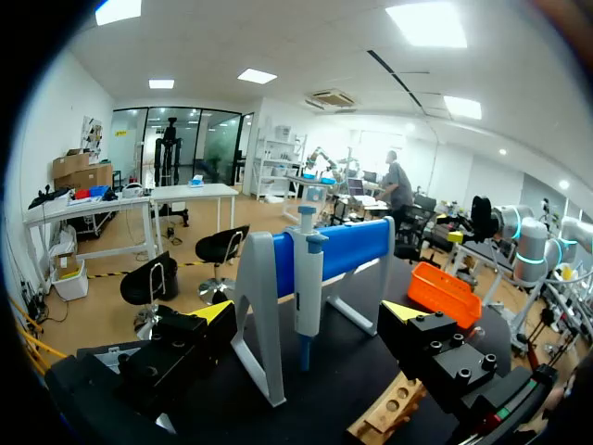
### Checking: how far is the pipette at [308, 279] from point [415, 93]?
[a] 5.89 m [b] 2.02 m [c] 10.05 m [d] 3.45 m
d

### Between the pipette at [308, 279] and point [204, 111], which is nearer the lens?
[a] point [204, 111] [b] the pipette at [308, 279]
b

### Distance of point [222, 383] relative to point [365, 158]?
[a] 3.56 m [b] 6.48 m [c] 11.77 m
b

